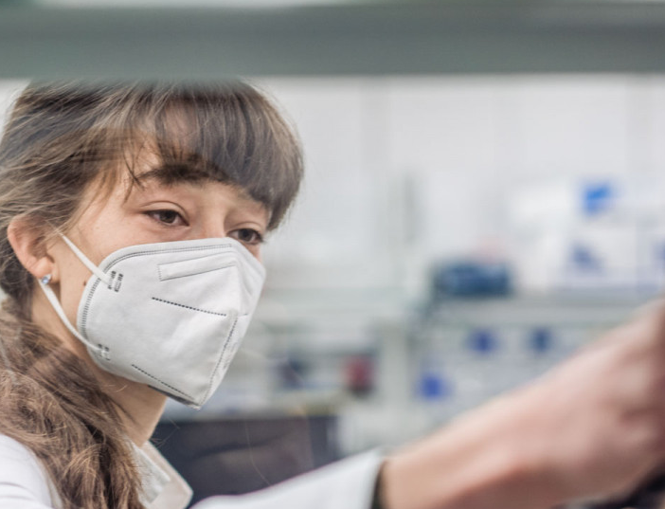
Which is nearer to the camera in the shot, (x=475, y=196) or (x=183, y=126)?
(x=183, y=126)

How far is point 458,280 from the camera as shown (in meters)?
3.62

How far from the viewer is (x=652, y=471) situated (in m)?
0.63

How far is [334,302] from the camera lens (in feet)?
11.8

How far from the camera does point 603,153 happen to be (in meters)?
5.44

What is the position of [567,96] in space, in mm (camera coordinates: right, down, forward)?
(1378, -925, 5488)

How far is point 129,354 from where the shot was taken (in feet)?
2.98

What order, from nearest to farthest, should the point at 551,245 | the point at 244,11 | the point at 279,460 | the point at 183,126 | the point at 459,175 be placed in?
the point at 244,11 < the point at 183,126 < the point at 279,460 < the point at 551,245 < the point at 459,175

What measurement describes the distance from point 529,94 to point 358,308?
2341 millimetres

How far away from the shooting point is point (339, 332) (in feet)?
12.3

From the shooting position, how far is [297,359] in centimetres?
369

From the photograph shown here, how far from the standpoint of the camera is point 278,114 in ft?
3.27

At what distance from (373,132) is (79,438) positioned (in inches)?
174

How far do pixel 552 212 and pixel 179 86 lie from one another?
299 cm

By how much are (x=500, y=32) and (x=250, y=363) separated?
1.07m

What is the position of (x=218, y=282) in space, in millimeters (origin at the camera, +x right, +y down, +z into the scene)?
(-116, 29, 905)

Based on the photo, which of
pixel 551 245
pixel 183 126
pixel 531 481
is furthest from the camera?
pixel 551 245

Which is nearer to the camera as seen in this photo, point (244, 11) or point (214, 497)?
point (244, 11)

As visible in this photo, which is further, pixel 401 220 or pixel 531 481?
pixel 401 220

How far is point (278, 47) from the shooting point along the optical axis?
2.35 ft

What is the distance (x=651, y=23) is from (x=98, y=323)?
1.90ft

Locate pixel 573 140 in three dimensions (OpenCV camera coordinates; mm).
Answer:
(1405, -659, 5444)

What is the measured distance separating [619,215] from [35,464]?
9.14ft
